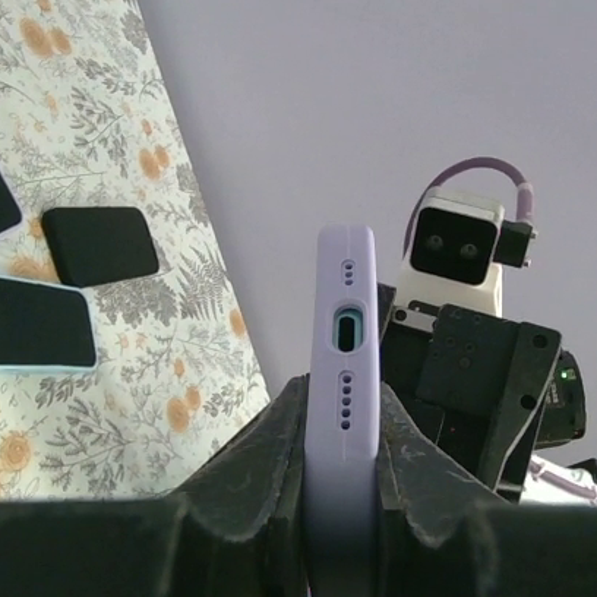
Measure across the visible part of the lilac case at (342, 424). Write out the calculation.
Physical size ≈ 1.1 cm
Edge pixels: (305, 424), (377, 425)
Size in pixels = √((377 − 305)² + (425 − 424)²) = 72 px
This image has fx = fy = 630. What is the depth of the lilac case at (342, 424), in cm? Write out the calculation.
Distance = focal length × physical size ÷ size in pixels = 630 × 1.1 ÷ 72 = 9.6 cm
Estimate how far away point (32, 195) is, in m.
0.55
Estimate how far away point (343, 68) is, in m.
0.82
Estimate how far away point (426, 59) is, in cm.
79.4
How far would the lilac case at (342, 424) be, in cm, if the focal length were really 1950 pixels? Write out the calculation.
Distance = focal length × physical size ÷ size in pixels = 1950 × 1.1 ÷ 72 = 29.8 cm
